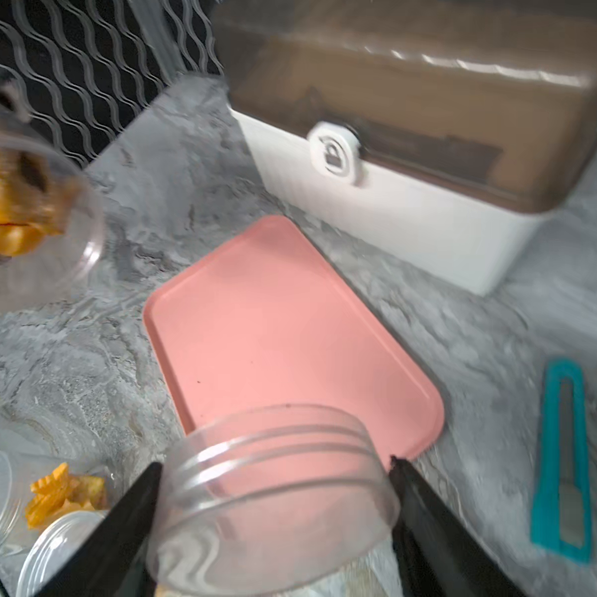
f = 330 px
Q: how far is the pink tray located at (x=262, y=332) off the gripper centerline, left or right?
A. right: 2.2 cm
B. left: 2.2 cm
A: B
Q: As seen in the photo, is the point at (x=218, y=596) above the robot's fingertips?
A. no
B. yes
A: A
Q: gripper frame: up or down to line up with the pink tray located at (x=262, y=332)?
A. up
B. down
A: B
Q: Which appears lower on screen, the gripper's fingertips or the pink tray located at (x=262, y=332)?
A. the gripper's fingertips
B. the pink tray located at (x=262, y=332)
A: A
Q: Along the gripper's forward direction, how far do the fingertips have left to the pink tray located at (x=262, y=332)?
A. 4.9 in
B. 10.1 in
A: B
